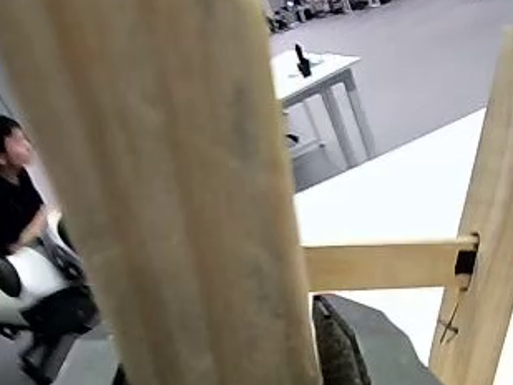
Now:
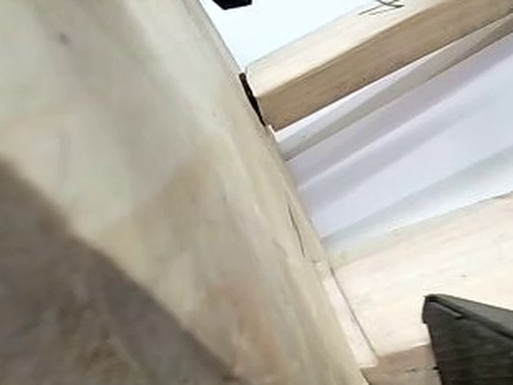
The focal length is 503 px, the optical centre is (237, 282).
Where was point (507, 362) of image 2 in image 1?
on the gripper
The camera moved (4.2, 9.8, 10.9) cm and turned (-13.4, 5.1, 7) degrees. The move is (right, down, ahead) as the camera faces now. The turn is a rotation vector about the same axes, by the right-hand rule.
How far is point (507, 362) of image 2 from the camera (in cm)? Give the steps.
Same point in image 1: it moves with the camera, so can't triangulate
Depth by eye ≈ 7.0 cm
